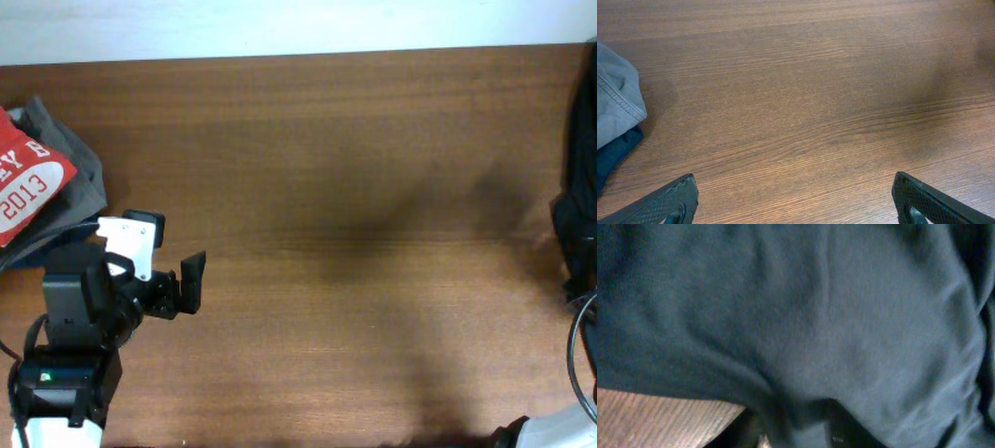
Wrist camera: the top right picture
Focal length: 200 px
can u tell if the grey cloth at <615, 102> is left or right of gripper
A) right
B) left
B) left
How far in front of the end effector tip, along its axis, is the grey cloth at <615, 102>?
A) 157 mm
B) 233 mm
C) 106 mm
A) 157 mm
